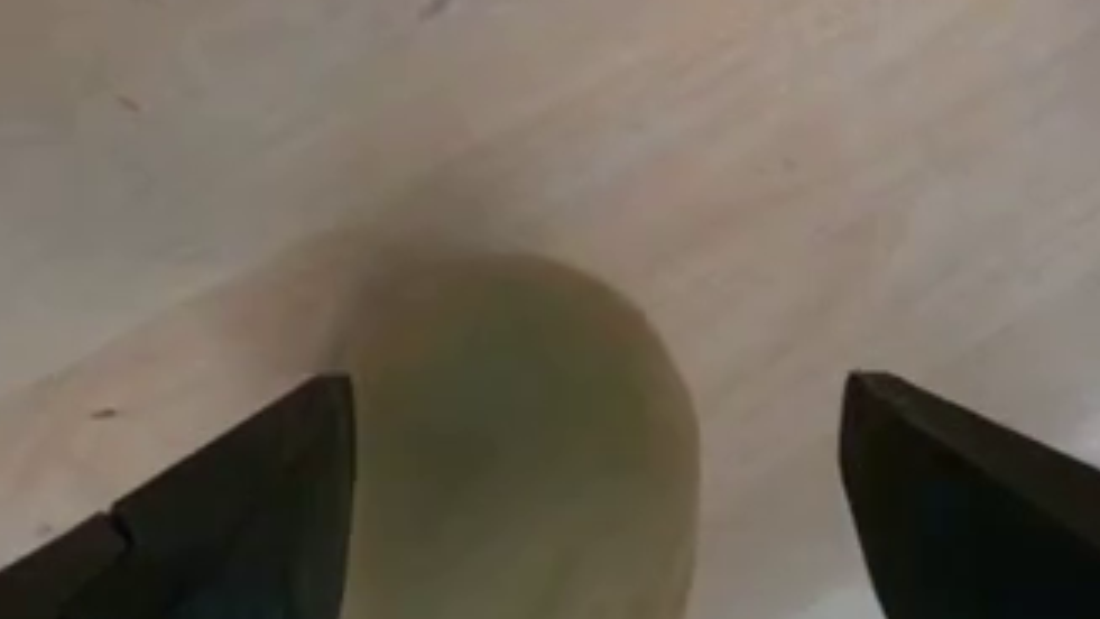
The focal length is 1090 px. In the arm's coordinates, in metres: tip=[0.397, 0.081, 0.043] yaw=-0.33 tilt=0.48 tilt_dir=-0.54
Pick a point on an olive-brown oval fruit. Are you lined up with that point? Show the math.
Olive-brown oval fruit: at (519, 509)
Spot straight below the gripper: (416, 238)
Offset right in the picture ≈ 0.000 m
Offset up in the picture ≈ -0.024 m
Picture right, in the arm's axes = (cos(yaw), sin(yaw)) = (cos(-0.33), sin(-0.33)) = (0.946, -0.324)
Picture up, in the arm's axes = (-sin(yaw), cos(yaw)) = (0.324, 0.946)
Move = offset right × picture right + offset up × picture up = 0.000 × (0.946, -0.324) + (-0.024) × (0.324, 0.946) = (-0.008, -0.023) m
Goal = tip + move = (0.397, 0.081) + (-0.008, -0.023) = (0.389, 0.058) m
Length of the move = √((-0.008)² + (-0.023)²) = 0.024 m
Lined up (within 0.02 m)? 0.024 ≥ 0.02, so no
